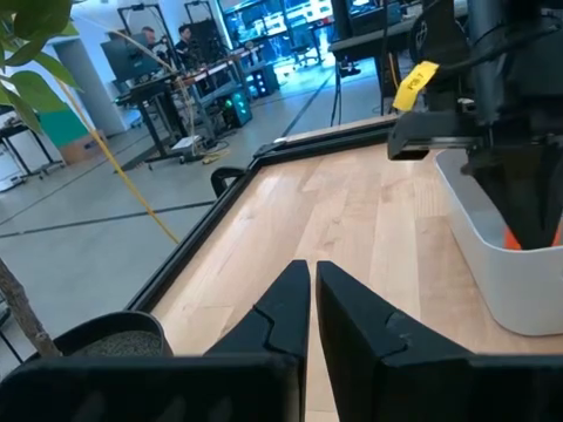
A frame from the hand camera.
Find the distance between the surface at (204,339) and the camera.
Relative to the camera, the surface at (204,339) sits at a depth of 37 centimetres.

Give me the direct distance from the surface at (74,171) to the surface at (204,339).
The segment joining the surface at (74,171) and the surface at (204,339) has a length of 588 centimetres.

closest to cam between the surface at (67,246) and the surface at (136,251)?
Between the surface at (67,246) and the surface at (136,251), the one that comes first in depth is the surface at (136,251).

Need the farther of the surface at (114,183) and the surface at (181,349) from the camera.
Checking the surface at (114,183) against the surface at (181,349), the farther from the camera turns out to be the surface at (114,183).

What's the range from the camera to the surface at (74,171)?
From where the picture was taken, the surface at (74,171) is about 543 centimetres away.

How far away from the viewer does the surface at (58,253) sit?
The camera sees the surface at (58,253) at a depth of 310 centimetres.

